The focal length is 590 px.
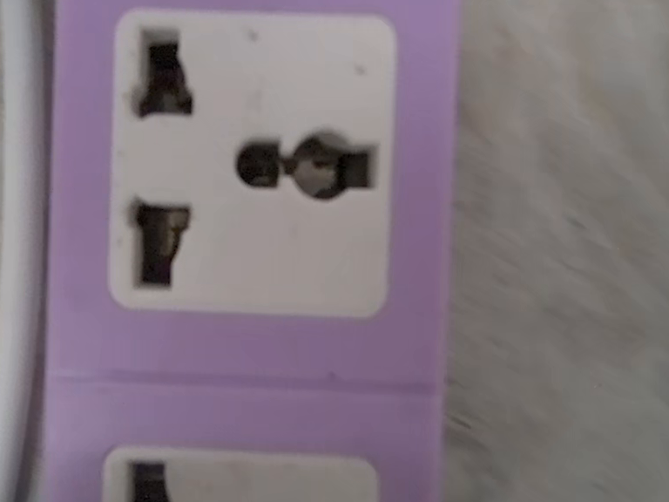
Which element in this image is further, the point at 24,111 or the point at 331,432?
the point at 24,111

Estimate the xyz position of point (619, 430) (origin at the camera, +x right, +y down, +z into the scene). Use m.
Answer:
(0.049, 0.030, 0.116)

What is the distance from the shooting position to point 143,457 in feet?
0.218

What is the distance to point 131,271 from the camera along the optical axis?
0.219 ft

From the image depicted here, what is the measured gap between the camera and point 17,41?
10.2 centimetres

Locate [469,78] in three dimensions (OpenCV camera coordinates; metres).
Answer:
(0.024, -0.030, 0.115)

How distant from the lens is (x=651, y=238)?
11.8cm

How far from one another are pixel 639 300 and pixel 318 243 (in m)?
0.074

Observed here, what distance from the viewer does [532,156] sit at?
0.116 m

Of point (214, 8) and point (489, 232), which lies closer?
point (214, 8)

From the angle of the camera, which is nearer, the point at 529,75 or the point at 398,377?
the point at 398,377

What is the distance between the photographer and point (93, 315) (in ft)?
0.216

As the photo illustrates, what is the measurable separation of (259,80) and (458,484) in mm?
77

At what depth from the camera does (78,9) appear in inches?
2.59

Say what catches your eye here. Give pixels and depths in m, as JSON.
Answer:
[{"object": "purple power strip", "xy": [255, 377], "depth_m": 0.068}]

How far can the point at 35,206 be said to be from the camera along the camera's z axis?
0.332 feet

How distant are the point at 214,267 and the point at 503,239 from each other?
6.4cm

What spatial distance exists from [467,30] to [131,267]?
79 millimetres
